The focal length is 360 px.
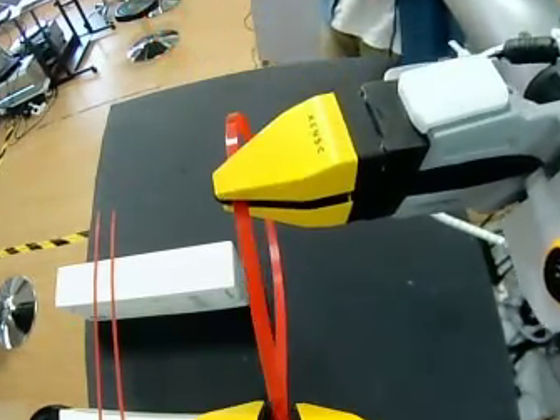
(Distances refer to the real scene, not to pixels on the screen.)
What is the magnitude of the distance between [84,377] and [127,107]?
112.7 centimetres

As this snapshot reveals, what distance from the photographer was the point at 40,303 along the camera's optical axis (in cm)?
137.4

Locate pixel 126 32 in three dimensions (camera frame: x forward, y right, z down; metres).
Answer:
(2.398, -1.216, -1.455)

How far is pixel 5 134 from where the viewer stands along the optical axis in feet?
6.625

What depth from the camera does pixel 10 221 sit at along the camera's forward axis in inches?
63.95

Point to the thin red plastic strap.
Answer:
(273,382)

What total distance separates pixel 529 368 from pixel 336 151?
1381mm

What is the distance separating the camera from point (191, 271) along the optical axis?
1.444ft

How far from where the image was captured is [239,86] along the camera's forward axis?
759mm

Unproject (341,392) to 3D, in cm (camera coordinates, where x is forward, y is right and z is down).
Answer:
(45.2, 8.9, 25.8)

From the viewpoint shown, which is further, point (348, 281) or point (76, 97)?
point (76, 97)

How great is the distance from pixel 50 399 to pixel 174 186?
1284 mm

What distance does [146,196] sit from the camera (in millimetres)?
638

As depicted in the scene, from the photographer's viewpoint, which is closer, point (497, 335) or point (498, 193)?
point (498, 193)

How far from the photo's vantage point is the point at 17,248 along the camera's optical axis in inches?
60.32

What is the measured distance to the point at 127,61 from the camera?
2174mm

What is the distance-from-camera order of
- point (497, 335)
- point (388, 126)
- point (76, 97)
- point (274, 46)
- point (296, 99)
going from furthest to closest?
point (76, 97), point (274, 46), point (296, 99), point (497, 335), point (388, 126)

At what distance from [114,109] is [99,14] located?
8.868 ft
